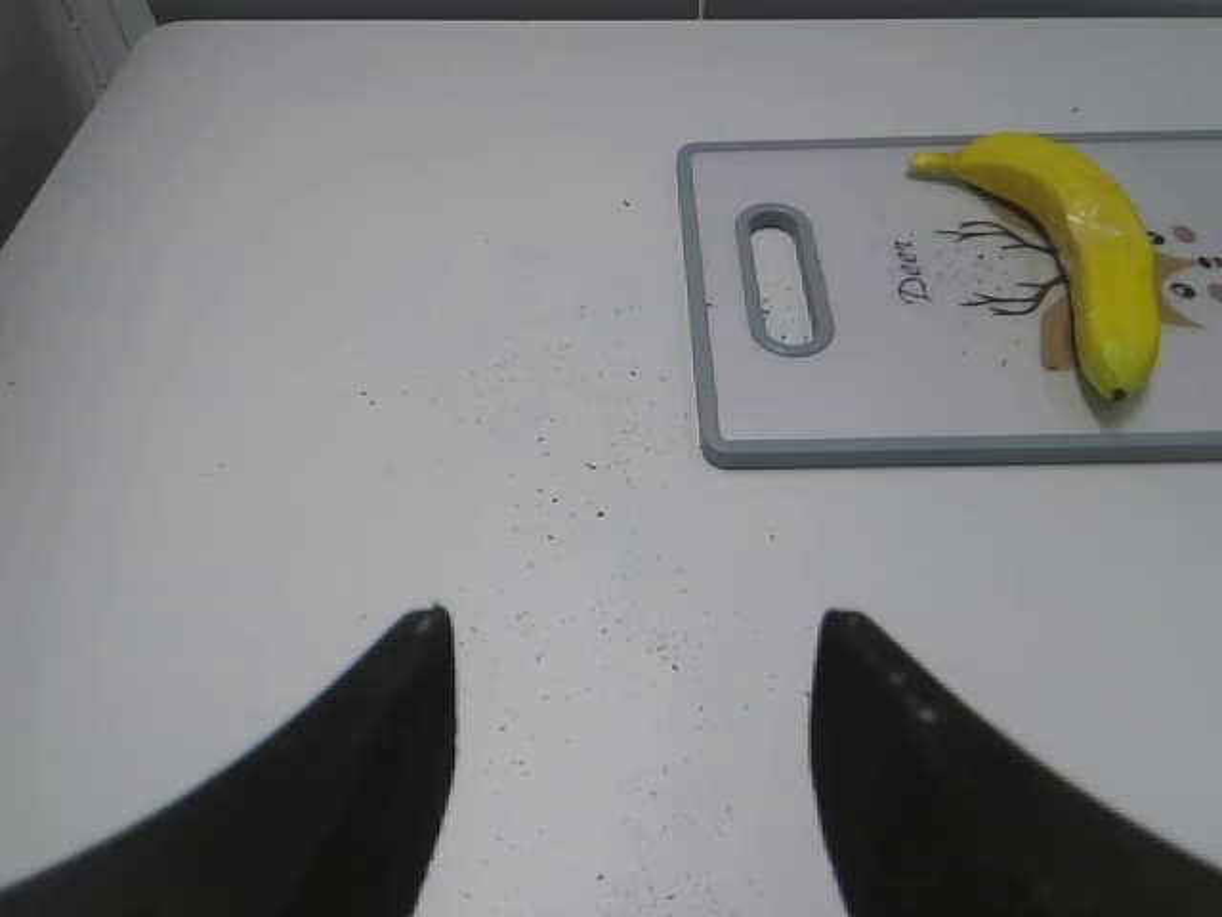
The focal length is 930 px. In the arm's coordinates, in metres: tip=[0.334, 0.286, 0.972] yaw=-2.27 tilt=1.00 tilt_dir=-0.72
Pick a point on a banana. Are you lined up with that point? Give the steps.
Banana: pixel (1045, 176)
Going straight down, the gripper lands: below the picture
Gap right in the picture ≈ 0.214 m
Gap up in the picture ≈ 0.337 m
Picture right, in the arm's axes = (cos(yaw), sin(yaw)) = (cos(-2.27), sin(-2.27)) = (-0.644, -0.765)
Picture up, in the arm's axes = (-sin(yaw), cos(yaw)) = (0.765, -0.644)
Move = gap right × picture right + gap up × picture up = 0.214 × (-0.644, -0.765) + 0.337 × (0.765, -0.644) = (0.120, -0.381) m
New position = tip + move = (0.334, 0.286) + (0.120, -0.381) = (0.454, -0.095) m
Distance to move = √(0.120² + (-0.381)²) = 0.399 m
Lined up (within 0.02 m)? 0.399 ≥ 0.02, so no
